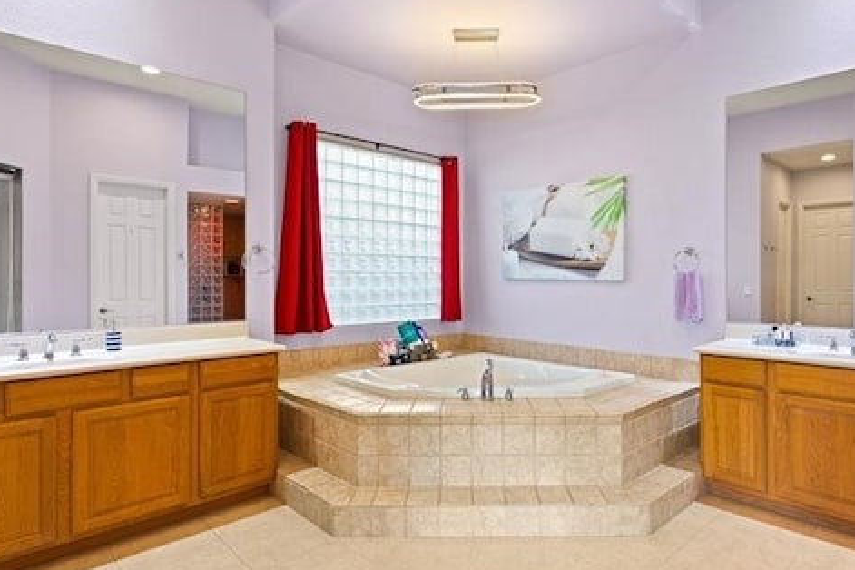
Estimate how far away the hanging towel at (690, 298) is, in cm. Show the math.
Edges: (687, 268), (689, 323)
Actual size ≈ 36.1 cm
Size in the image = √((689 - 687)² + (323 - 268)²) = 55 px
Focal length ≈ 530 px
Distance from the camera = focal length × actual size / size in the image = 530 × 36.1 / 55 = 347.9 cm
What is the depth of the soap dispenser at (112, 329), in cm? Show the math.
Edges: (107, 307), (114, 352)
Actual size ≈ 24.2 cm
Size in the image = √((114 - 107)² + (352 - 307)²) = 46 px
Distance from the camera = focal length × actual size / size in the image = 530 × 24.2 / 46 = 278.8 cm
